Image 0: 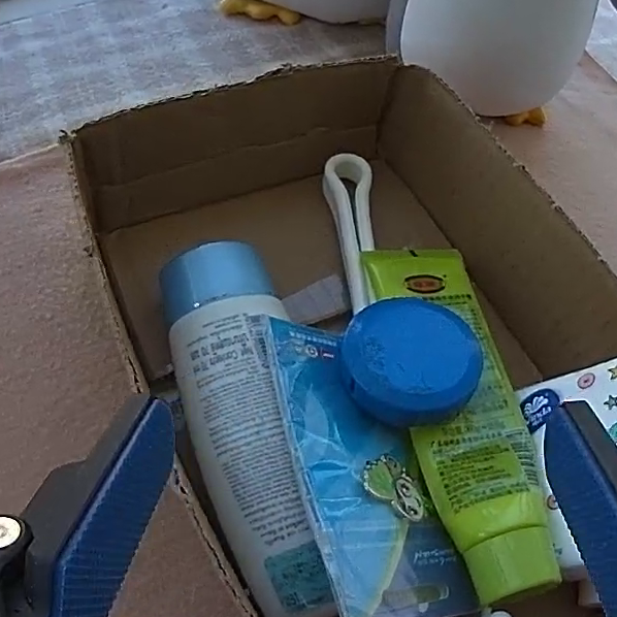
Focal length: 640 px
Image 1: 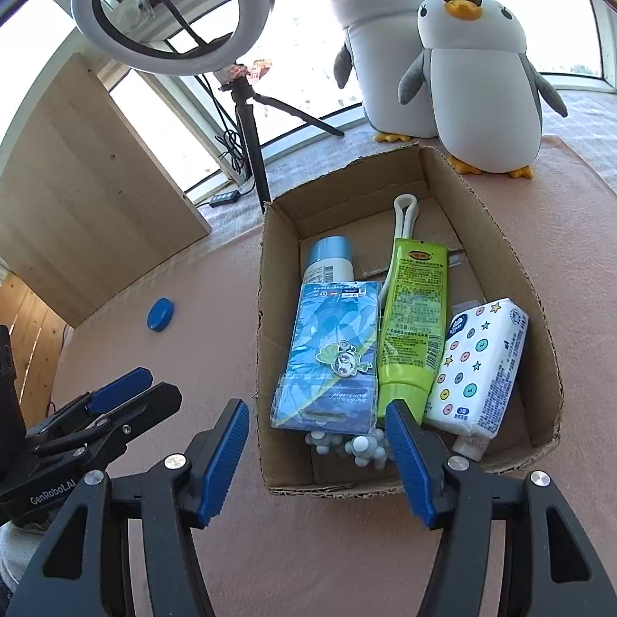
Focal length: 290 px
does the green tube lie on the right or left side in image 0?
right
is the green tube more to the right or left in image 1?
right
